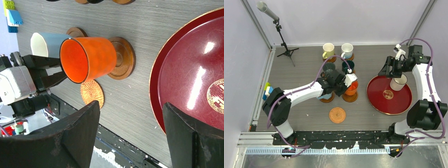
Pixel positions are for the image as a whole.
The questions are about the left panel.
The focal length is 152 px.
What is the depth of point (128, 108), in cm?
42.3
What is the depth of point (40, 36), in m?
0.358
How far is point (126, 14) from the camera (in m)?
0.350
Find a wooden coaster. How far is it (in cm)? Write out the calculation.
Pixel: (122, 57)
Edge pixels: (121, 79), (122, 37)
Apparent size = sqrt((122 - 121)**2 + (79 - 37)**2) = 42 px
Actual size ~ 10.4 cm
Depth = focal length * actual size / apparent size = 152 * 10.4 / 42 = 37.6 cm
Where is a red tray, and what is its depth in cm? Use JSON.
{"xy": [197, 69], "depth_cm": 29.2}
